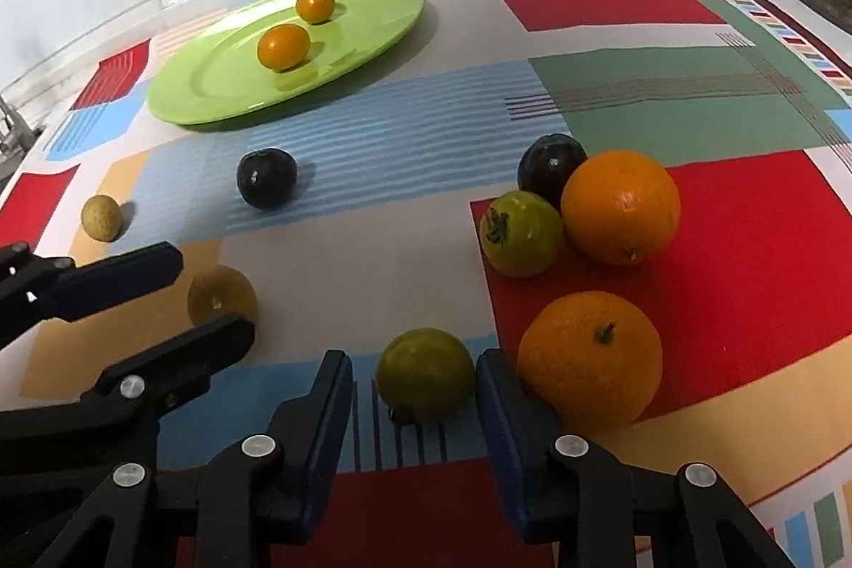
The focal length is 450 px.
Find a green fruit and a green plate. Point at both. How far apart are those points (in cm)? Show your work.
Green fruit: pixel (426, 372), depth: about 10.9 cm
Green plate: pixel (234, 86), depth: about 28.0 cm
Offset in the image plane: about 19.1 cm
Depth offset = 28.0 - 10.9 = 17.1 cm
Total distance = sqrt(offset in the image plane^2 + depth offset^2) = sqrt(19.1^2 + 17.1^2) = 25.6 cm
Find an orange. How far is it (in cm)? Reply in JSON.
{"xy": [589, 360], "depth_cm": 9.7}
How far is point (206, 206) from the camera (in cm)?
20.9
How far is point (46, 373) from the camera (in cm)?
15.9
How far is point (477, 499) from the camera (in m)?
0.109
